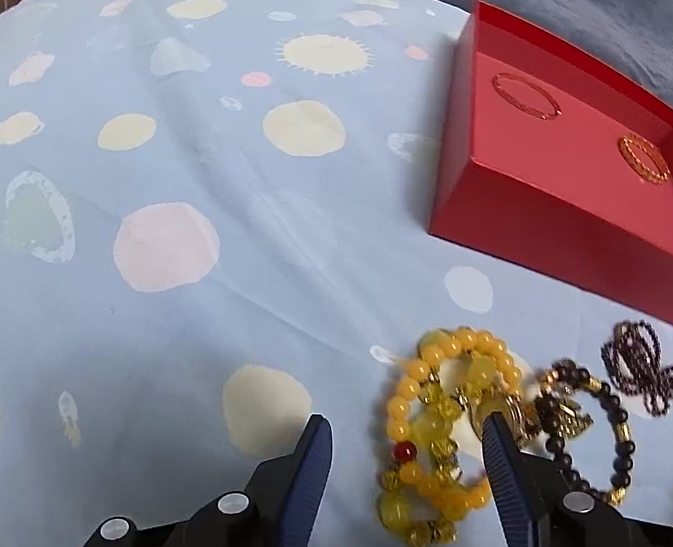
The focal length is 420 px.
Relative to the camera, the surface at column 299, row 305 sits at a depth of 6.4 inches.
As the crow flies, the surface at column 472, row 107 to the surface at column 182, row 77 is 6.9 inches.
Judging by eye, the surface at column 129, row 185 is 7.1 inches from the camera.
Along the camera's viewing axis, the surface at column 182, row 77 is 9.1 inches out.
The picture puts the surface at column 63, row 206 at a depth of 6.6 inches.
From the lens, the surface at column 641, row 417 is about 6.2 inches away.
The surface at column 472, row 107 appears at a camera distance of 7.0 inches.
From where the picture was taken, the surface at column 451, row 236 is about 7.5 inches away.
